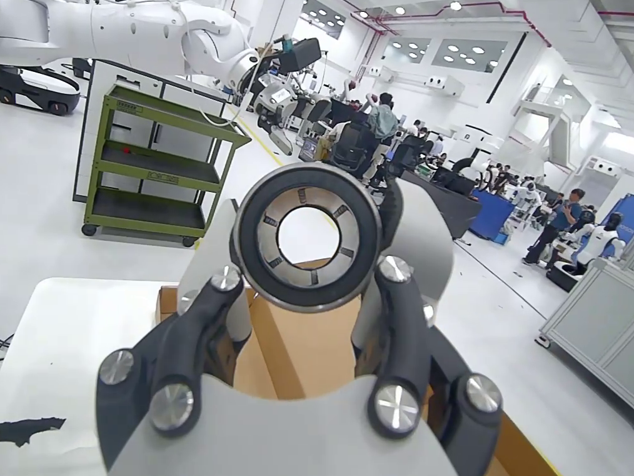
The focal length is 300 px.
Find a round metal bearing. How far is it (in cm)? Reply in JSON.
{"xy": [270, 268], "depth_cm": 10.3}
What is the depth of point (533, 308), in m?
2.890
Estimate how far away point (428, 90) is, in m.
6.306
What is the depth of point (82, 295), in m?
0.574
